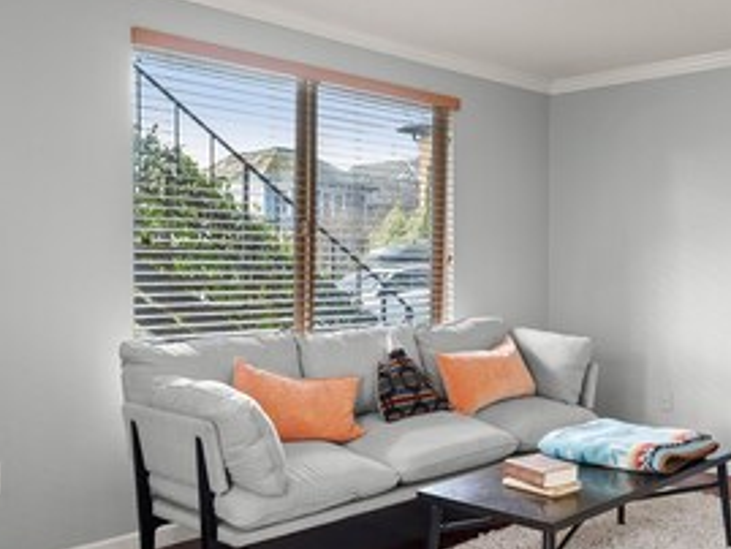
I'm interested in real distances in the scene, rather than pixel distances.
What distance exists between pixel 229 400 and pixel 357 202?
6.09 ft

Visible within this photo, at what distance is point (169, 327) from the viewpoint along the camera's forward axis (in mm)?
3956

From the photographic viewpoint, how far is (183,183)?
4.03m

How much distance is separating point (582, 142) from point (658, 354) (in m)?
1.42

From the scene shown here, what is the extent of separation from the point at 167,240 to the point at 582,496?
2104mm

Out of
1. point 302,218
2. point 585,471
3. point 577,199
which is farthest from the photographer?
point 577,199

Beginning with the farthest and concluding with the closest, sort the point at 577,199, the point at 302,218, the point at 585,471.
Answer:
the point at 577,199 → the point at 302,218 → the point at 585,471

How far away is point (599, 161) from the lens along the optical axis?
5.29 m

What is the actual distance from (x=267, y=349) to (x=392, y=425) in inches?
25.0

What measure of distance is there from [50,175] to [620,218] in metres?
3.14

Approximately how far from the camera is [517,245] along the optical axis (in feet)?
17.7

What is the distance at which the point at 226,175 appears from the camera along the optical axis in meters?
4.17

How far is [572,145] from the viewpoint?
5461mm

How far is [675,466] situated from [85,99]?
2691 millimetres

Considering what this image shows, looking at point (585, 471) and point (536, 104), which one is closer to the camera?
point (585, 471)

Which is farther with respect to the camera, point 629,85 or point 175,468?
point 629,85

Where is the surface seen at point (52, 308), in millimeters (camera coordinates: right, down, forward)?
(-1159, 132, 3617)

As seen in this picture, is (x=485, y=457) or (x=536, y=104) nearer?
(x=485, y=457)

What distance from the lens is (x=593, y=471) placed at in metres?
3.16

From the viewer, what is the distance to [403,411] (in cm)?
408

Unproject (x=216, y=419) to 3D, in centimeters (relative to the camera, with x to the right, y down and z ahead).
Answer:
(-48, 49, 308)

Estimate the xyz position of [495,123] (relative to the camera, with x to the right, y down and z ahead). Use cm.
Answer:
(81, -92, 529)

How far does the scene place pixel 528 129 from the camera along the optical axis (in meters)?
5.49
